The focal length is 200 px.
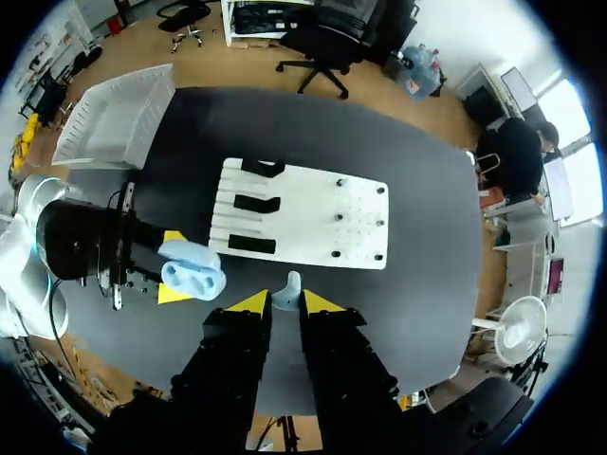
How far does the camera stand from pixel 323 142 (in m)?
0.352

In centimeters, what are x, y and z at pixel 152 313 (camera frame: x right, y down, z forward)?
(-24.7, 16.4, 26.3)

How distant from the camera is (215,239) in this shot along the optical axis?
0.294 metres

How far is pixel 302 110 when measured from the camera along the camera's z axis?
1.182ft

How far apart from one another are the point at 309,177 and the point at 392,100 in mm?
1639

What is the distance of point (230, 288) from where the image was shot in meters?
0.291

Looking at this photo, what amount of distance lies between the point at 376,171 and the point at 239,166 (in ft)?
0.824

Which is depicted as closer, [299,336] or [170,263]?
[170,263]

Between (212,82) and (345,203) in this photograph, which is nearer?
(345,203)

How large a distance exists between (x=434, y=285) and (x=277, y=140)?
43.7cm

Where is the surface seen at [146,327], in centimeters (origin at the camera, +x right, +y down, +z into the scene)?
(-26.6, 19.5, 25.6)

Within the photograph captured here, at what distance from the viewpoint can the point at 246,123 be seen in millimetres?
342

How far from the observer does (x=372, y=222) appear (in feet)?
1.082

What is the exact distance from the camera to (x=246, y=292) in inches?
11.55

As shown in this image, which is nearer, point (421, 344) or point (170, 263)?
point (170, 263)

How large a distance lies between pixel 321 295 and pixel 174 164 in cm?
34.4

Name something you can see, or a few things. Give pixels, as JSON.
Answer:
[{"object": "earbud", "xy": [292, 294]}]

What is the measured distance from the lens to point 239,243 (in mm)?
276
